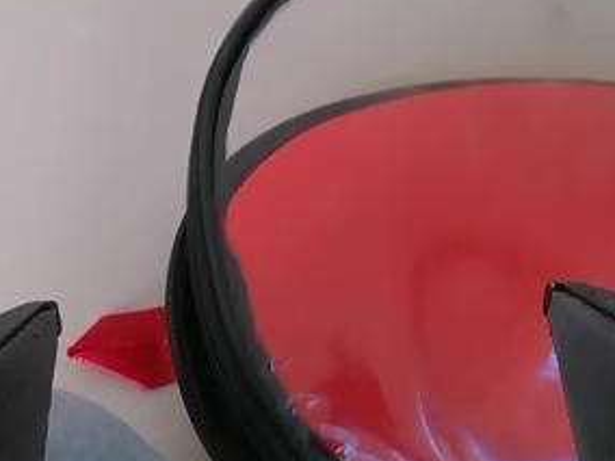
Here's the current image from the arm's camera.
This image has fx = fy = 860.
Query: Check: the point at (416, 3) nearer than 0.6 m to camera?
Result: yes
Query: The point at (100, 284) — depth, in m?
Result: roughly 0.275 m
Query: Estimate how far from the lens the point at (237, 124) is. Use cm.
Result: roughly 34.1 cm
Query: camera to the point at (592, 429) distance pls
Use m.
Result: roughly 0.112 m
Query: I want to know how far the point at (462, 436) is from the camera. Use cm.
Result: roughly 22.1 cm
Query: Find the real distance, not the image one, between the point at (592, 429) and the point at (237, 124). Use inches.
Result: roughly 9.7 in
